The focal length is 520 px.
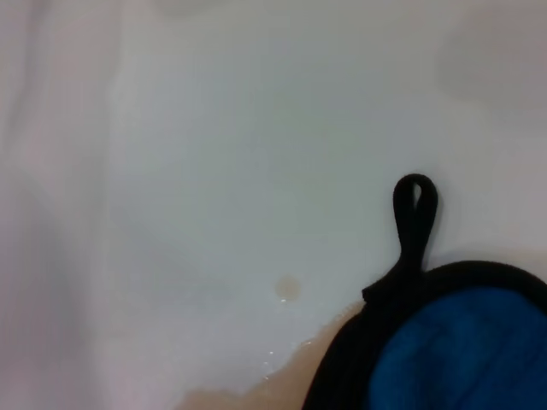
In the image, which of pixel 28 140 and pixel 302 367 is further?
pixel 28 140

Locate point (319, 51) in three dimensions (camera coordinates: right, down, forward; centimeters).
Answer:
(1.7, -6.5, 21.8)

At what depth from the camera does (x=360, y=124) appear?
20.2 centimetres

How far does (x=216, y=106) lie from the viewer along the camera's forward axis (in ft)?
0.737

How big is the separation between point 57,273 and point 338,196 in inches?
4.83

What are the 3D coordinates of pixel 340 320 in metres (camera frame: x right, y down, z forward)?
(0.021, 0.040, 0.181)

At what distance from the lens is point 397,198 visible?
18.7 cm

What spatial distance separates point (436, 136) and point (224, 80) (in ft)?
0.309

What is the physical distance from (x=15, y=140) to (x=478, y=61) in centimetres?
21.0

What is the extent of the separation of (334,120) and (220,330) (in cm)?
9.2

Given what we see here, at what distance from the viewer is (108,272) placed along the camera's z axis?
0.700 ft

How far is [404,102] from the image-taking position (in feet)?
0.656

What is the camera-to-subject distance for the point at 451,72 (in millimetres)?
199

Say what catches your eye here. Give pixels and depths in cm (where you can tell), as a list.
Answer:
- small separate drop [288, 288]: 19.0 cm
- rag [461, 354]

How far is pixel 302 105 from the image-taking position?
0.696 feet

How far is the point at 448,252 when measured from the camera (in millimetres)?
177
